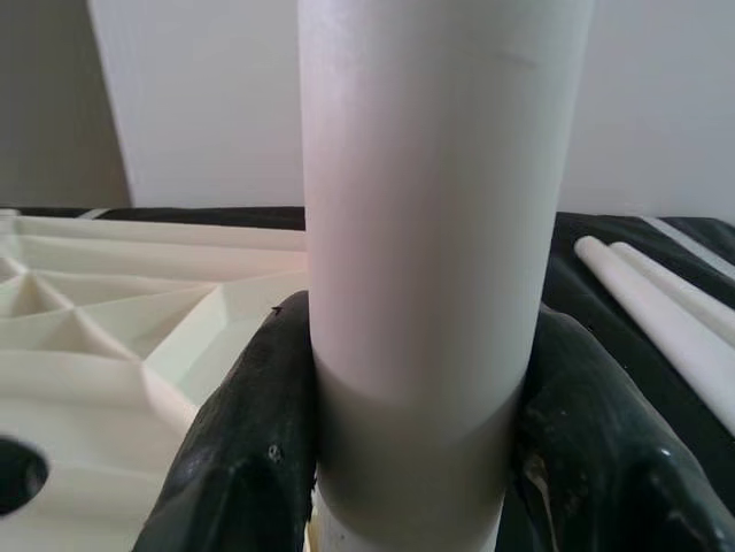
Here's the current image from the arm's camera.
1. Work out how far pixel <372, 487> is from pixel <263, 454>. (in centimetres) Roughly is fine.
That's roughly 2cm.
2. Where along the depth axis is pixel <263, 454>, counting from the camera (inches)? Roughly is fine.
Looks like 2in.
